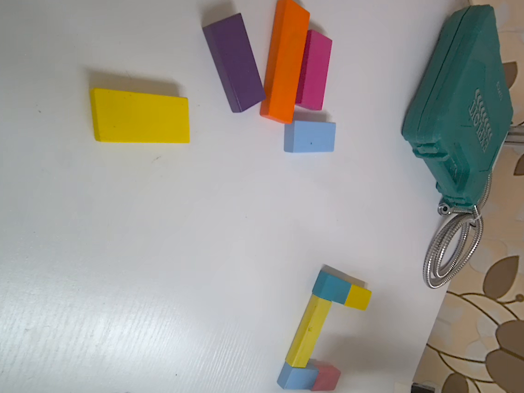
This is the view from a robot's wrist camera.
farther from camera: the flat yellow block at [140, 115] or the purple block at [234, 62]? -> the purple block
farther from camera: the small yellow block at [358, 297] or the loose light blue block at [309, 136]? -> the small yellow block
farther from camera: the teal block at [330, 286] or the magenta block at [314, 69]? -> the teal block
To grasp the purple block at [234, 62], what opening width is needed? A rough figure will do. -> 32mm
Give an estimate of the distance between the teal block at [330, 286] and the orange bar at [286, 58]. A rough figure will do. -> 247mm
